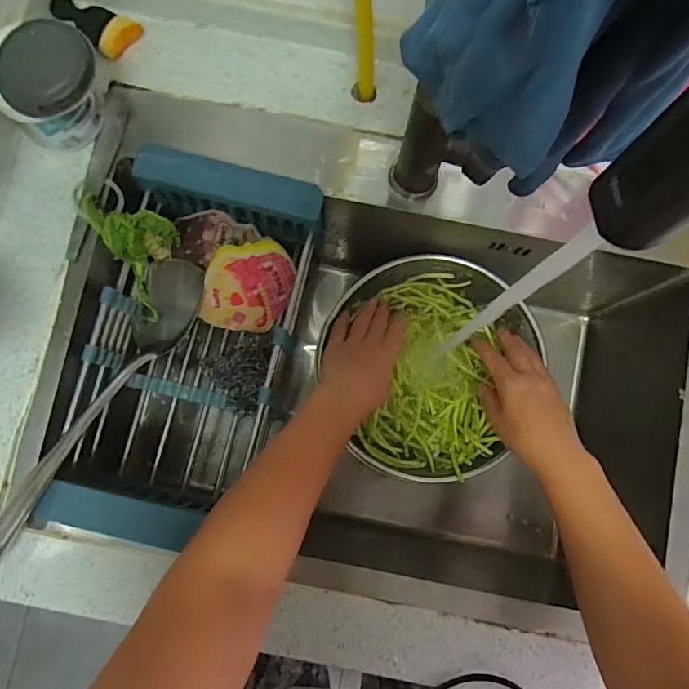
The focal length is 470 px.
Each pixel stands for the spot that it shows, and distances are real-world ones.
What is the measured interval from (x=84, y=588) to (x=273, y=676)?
513 millimetres

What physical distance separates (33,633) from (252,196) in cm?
127.1

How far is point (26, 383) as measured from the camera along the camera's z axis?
0.442 meters

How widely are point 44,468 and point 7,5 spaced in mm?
446

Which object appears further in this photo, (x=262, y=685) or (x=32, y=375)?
(x=262, y=685)

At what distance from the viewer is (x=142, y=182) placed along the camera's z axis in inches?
19.51

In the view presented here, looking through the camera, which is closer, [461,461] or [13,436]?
[13,436]

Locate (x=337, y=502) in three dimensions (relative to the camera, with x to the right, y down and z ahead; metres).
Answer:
(-0.015, 0.363, 1.044)

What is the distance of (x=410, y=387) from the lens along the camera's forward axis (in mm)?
533

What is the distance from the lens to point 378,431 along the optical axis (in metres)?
0.532

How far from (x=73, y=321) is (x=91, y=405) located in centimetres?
8.6

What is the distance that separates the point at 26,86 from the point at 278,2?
240 millimetres

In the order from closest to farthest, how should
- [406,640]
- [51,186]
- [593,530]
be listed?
1. [593,530]
2. [406,640]
3. [51,186]

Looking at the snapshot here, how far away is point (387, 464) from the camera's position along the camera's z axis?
522 millimetres

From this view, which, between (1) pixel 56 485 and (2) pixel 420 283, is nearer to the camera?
(1) pixel 56 485

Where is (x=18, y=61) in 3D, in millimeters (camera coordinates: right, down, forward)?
(-270, -232, 400)

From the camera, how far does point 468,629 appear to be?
1.365 feet

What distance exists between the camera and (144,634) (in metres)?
0.249

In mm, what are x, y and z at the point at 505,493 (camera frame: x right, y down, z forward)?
(265, 246, 756)

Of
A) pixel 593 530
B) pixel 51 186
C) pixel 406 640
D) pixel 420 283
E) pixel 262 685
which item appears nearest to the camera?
pixel 593 530

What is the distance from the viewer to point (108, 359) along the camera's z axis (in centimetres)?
49.6

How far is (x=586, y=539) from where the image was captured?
0.366m

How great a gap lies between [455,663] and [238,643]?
0.248 metres
